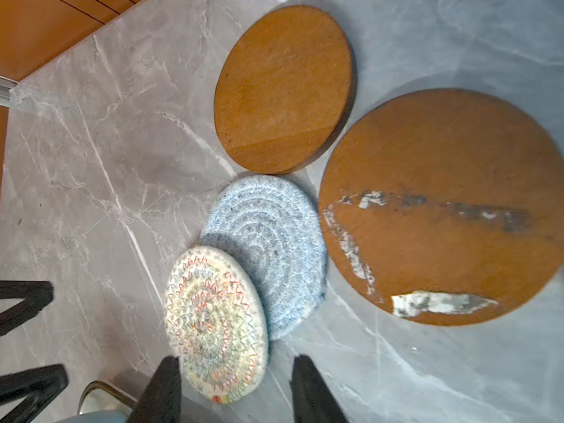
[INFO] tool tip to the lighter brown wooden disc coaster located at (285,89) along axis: 161mm
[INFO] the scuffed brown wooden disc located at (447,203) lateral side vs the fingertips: right
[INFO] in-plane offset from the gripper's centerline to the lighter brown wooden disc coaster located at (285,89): right: 33mm, up: 46mm
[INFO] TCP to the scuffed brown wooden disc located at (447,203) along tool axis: 72mm
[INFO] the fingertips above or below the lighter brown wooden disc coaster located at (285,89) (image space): below
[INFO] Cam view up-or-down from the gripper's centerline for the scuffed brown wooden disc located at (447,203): up
